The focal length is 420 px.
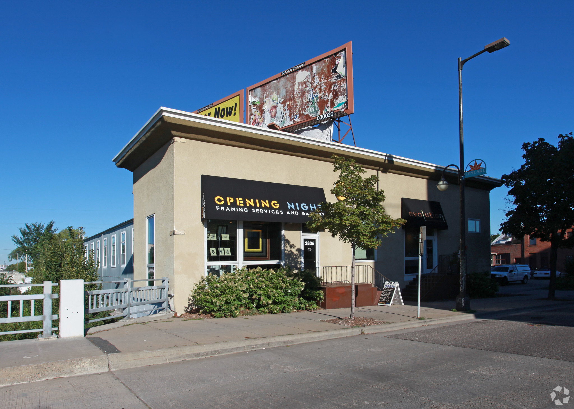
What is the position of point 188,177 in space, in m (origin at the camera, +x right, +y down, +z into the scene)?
(-3.08, -0.83, 13.23)

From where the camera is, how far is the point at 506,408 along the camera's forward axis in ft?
16.5

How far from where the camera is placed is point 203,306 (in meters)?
12.4

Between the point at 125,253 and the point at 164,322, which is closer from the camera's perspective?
the point at 164,322

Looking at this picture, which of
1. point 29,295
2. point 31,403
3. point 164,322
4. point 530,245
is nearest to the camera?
point 31,403

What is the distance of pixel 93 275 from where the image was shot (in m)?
22.7

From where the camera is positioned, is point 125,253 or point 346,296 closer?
point 346,296

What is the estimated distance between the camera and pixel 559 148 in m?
18.1

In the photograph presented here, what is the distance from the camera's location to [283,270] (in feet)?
44.8

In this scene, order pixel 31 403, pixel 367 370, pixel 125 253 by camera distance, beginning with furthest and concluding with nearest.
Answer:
pixel 125 253
pixel 367 370
pixel 31 403

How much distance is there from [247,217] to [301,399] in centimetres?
848

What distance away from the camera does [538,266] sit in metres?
58.1

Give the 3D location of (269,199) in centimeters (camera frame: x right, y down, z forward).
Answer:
(-61, -19, 1448)

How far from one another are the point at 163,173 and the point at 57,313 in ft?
18.1

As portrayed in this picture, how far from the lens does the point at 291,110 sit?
2175cm

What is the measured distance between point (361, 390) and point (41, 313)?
18.5 metres

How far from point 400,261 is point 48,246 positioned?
21454 millimetres

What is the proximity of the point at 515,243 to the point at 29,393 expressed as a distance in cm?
6962

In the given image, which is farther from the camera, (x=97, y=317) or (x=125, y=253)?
(x=125, y=253)

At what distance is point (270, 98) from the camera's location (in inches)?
902

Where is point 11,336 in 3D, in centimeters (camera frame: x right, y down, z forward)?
(-1041, 497, 1596)

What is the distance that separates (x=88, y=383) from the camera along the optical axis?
642 cm

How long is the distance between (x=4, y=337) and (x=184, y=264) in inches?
352
